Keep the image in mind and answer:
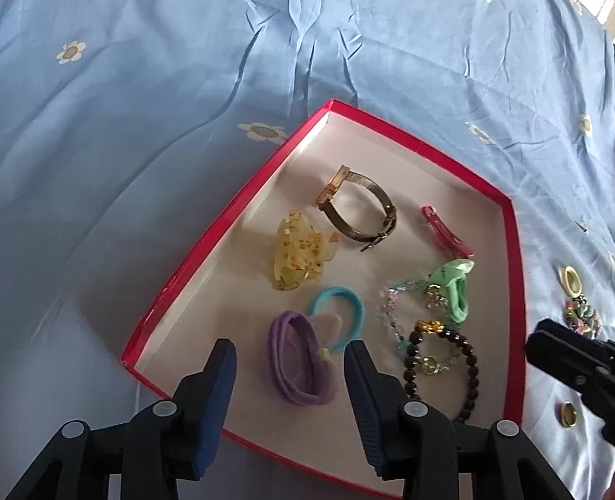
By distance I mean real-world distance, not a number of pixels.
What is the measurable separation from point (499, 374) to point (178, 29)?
0.498 meters

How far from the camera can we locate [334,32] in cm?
36.4

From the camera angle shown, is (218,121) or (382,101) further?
(382,101)

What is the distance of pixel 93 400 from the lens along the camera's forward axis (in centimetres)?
11.3

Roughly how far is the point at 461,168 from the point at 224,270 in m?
0.246

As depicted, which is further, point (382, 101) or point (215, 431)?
point (382, 101)

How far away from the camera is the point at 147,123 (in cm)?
25.0

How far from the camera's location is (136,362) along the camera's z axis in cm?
12.2

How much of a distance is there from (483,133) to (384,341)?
0.369m

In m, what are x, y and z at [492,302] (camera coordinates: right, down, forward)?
(0.148, 0.039, 0.221)

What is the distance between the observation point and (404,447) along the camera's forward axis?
0.214ft

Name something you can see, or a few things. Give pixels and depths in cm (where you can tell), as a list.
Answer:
- purple hair tie (299, 367)
- red tray (515, 321): 19.7 cm

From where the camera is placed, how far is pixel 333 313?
0.593 feet

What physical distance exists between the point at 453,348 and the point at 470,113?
377mm

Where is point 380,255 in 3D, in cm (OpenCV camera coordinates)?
(5.0, 0.4, 21.7)

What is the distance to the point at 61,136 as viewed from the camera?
21.6 cm

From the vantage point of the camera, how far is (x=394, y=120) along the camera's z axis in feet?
1.051

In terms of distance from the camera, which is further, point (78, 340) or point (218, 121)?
point (218, 121)
